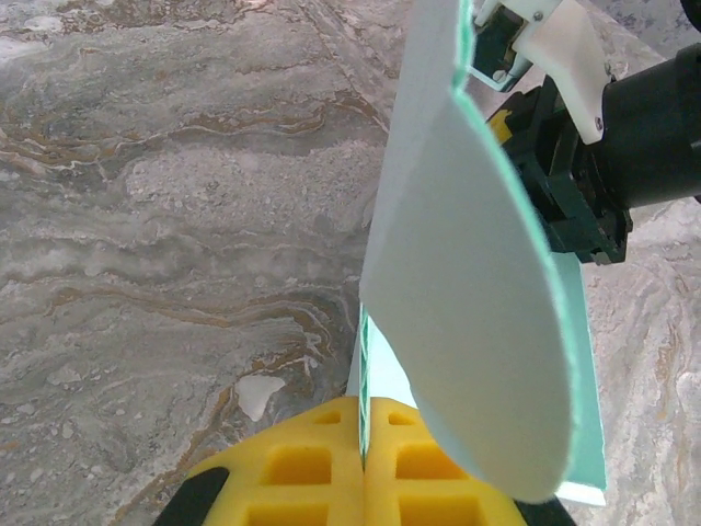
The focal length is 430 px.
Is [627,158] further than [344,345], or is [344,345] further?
[344,345]

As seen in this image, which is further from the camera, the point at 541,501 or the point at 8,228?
the point at 8,228

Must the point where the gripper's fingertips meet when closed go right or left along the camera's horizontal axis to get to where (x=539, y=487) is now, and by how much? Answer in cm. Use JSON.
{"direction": "right", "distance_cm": 1.9}

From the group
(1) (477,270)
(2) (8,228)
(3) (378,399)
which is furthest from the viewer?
(2) (8,228)

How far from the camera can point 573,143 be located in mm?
175

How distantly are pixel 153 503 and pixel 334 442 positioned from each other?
0.431ft

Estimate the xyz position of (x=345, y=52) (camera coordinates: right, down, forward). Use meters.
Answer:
(-0.008, -0.155, 0.313)

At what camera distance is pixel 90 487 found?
157mm

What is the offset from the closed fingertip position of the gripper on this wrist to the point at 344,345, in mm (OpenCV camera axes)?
(-7, 6, 122)

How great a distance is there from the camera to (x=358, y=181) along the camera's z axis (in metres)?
0.26

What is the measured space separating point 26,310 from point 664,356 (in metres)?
0.36

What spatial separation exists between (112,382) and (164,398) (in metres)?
0.02

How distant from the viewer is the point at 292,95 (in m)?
0.28

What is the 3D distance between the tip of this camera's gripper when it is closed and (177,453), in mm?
114

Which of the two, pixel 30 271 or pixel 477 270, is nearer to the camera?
pixel 477 270

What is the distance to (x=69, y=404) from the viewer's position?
0.542 ft

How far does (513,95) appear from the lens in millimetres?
231

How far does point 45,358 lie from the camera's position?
169mm

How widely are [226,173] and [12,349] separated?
12.5 centimetres

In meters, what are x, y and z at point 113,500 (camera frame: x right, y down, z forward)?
(-0.090, 0.088, 0.157)

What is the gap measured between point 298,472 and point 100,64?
0.849 feet

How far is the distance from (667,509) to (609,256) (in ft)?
0.51

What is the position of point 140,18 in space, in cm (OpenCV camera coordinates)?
(-13.3, -15.1, 26.2)

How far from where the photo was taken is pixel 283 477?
7.2cm

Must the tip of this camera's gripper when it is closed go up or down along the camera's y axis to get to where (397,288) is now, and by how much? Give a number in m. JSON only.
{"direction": "up", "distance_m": 0.032}

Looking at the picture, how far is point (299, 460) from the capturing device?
71 mm

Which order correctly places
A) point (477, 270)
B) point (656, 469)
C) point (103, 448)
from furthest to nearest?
point (656, 469), point (103, 448), point (477, 270)
